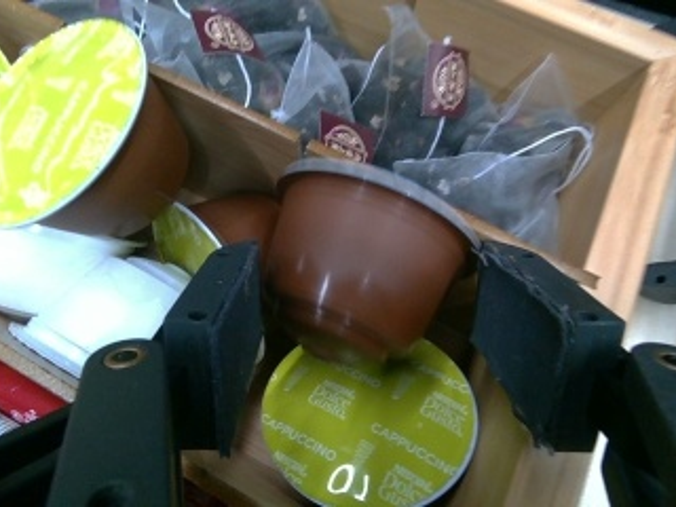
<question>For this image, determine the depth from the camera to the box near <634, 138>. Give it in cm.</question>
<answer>11.2</answer>
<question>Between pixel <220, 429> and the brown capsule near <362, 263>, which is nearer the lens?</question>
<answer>pixel <220, 429></answer>
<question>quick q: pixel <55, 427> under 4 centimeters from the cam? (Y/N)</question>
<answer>N.</answer>
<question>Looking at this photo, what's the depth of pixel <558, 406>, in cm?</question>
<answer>7.0</answer>
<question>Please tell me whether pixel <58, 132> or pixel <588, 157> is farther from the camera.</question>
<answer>pixel <588, 157></answer>
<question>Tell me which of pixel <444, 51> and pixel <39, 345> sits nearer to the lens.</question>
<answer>pixel <39, 345></answer>
